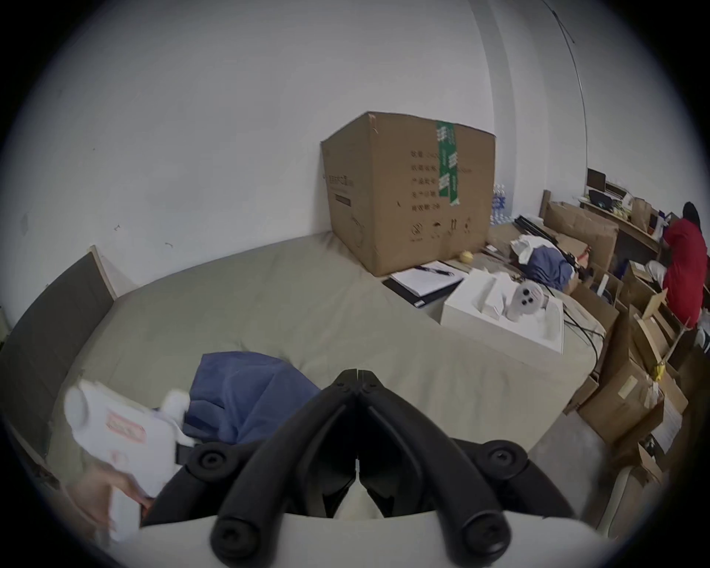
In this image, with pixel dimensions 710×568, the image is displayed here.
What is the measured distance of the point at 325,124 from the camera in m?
0.873

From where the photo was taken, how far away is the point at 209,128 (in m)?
0.667

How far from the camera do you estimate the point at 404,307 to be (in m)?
0.520

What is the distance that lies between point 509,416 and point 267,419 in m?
0.397

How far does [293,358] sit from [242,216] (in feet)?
2.862

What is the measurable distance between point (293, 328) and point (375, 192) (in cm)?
41.5

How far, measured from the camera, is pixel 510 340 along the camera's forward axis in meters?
0.335

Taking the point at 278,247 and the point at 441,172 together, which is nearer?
the point at 441,172

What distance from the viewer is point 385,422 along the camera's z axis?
6.6cm

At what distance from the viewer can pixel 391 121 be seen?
0.445 metres

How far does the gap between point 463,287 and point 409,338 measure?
0.614 ft

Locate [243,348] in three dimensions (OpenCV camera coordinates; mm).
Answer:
(-257, 147, 430)

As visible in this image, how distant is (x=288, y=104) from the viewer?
2.483ft

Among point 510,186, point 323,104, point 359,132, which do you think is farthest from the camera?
point 510,186

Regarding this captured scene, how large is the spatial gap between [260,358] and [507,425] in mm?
471

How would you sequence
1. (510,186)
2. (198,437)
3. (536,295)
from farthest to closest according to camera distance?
(510,186), (536,295), (198,437)

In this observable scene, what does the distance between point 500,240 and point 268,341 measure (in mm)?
942

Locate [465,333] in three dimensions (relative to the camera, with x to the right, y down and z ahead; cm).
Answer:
(24.2, 10.8, 41.3)

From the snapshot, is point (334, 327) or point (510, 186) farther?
point (510, 186)

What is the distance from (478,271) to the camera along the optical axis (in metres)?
0.523

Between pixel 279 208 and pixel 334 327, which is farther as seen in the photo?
pixel 279 208

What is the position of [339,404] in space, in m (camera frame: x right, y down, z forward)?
(-0.006, 0.048, 0.076)

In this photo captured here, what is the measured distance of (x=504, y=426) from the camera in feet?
0.747
